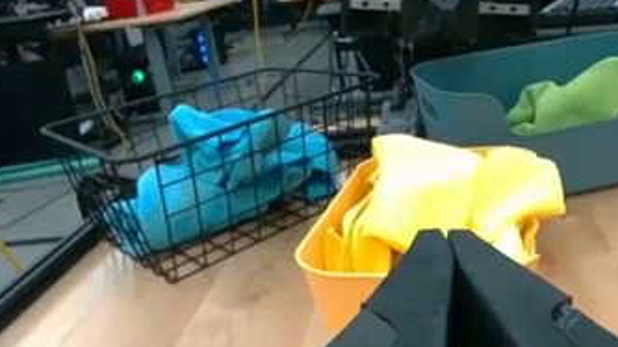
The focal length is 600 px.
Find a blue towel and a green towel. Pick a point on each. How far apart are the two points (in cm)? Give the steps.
Blue towel: at (258, 158), depth ≈ 55.7 cm
Green towel: at (596, 99), depth ≈ 55.6 cm
Difference across the image ≈ 31.7 cm
Depth difference = 55.7 - 55.6 = 0.1 cm
Distance = sqrt(difference across the image^2 + depth difference^2) = sqrt(31.7^2 + 0.1^2) = 31.7 cm
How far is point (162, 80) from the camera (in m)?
4.81
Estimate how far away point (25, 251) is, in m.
2.78
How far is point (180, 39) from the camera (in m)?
4.89
